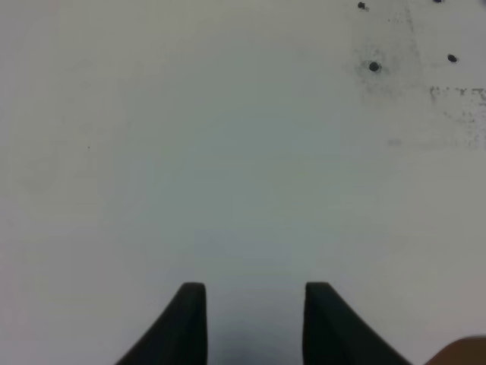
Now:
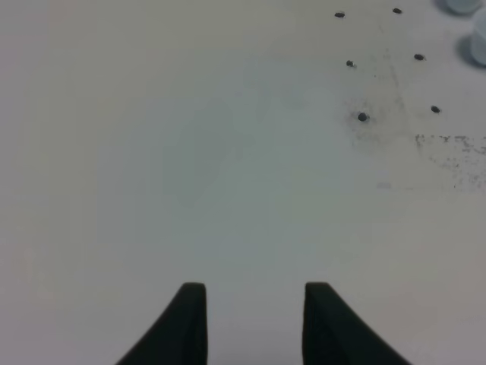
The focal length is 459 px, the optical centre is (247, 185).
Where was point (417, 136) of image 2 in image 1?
[431, 88]
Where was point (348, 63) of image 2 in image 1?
[359, 5]
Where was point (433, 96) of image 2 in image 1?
[451, 43]
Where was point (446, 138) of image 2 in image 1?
[462, 91]
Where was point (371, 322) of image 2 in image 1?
[377, 289]
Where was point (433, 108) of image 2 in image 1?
[449, 57]
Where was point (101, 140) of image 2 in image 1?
[92, 93]
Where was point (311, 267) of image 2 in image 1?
[316, 231]
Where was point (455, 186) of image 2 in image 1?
[469, 144]
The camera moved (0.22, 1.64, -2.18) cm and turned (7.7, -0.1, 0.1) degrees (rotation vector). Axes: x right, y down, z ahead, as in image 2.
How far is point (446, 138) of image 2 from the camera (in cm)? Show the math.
Match in image 1: (462, 91)
Lens distortion: small
With the camera's turn undone = (462, 91) rotated by (-7.7, 0.1, -0.1) degrees = (459, 154)
Disparity in y = 154 - 138 = 16 px
Pixels from centre = 154 - 185 = -31 px
Depth = (focal length × move down - pixels from centre × move ahead) / disparity = (459 × 1.64 - (-31) × (-2.18)) / 16 = (752.76 - 67.58) / 16 = 685.18 / 16 = 42.8 cm
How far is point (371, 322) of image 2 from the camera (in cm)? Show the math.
Match in image 1: (377, 289)
Lens distortion: small
With the camera's turn undone = (377, 289) rotated by (-7.7, 0.1, -0.1) degrees = (383, 356)
Disparity in y = 356 - 322 = 34 px
Pixels from centre = 356 - 185 = 171 px
Depth = (focal length × move down - pixels from centre × move ahead) / disparity = (459 × 1.64 - 171 × (-2.18)) / 34 = (752.76 - (-372.78)) / 34 = 1125.54 / 34 = 33.1 cm
